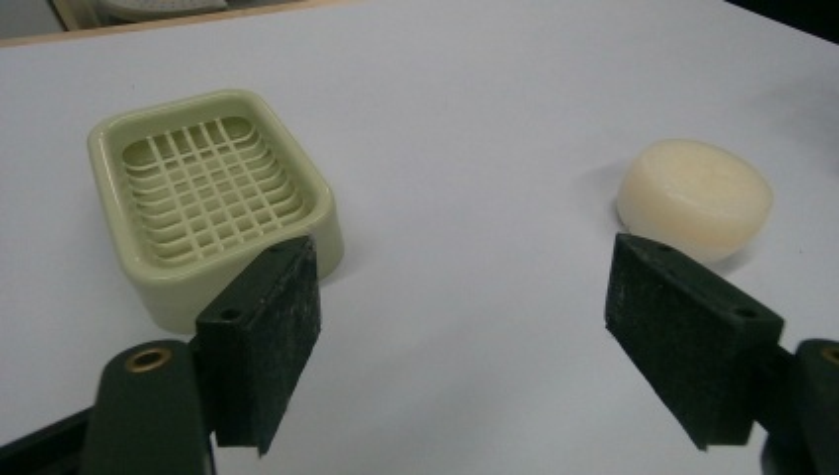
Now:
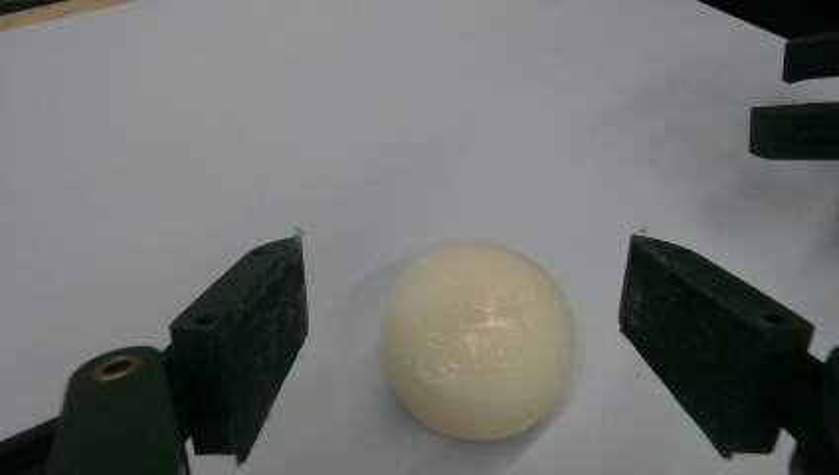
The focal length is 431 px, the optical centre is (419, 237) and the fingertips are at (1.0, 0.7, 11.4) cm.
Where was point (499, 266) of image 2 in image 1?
[708, 149]
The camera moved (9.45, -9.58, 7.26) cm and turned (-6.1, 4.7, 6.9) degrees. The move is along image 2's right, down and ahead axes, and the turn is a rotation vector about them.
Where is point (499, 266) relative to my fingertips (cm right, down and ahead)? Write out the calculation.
Same point in image 1: (708, 149)
Lens distortion: small
Corrected for the turn = (708, 149) rotated by (6.1, -4.7, -6.9) degrees = (652, 74)
Shift in y = 74 − 266 = -192 px
Pixels from centre = 74 − 237 = -163 px
Depth = (focal length × move down − pixels from centre × move ahead) ÷ shift = (431 × (-9.58) − (-163) × 7.26) ÷ (-192) = (-4128.98 − (-1183.38)) ÷ (-192) = -2945.6 ÷ (-192) = 15.3 cm
Right of the camera = (x − centre x) × depth ÷ focal length = (499 − 419) × 15.3 ÷ 431 = 2.8 cm
Down from the camera = (y − centre y) × depth ÷ focal length = (266 − 237) × 15.3 ÷ 431 = 1.0 cm
Offset = (right, down, depth) − fingertips = (2.8, 1.0, 15.3) − (1.0, 0.7, 11.4) = (1.8, 0.3, 3.9) cm
Would the fingertips close on that exact spot? no
